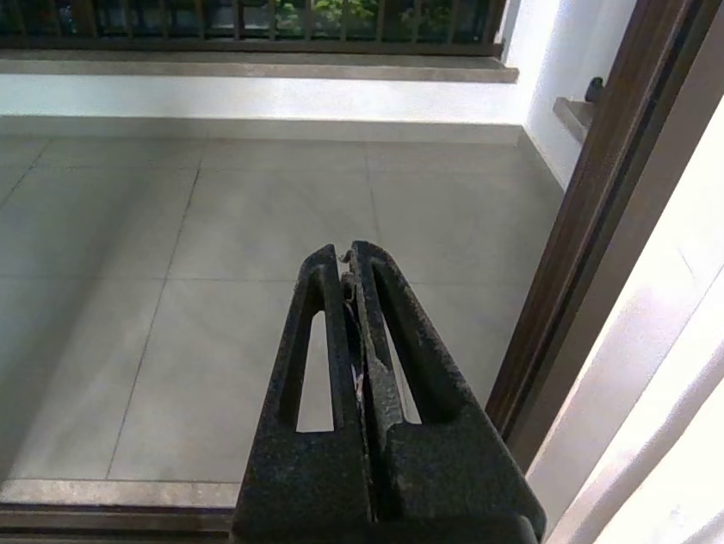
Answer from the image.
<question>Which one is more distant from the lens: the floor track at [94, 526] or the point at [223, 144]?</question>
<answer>the point at [223, 144]</answer>
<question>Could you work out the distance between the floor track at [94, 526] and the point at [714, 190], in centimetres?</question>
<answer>106 centimetres</answer>
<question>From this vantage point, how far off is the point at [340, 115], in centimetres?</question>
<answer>201 centimetres</answer>
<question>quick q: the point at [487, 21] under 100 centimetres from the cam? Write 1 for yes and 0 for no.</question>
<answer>0</answer>
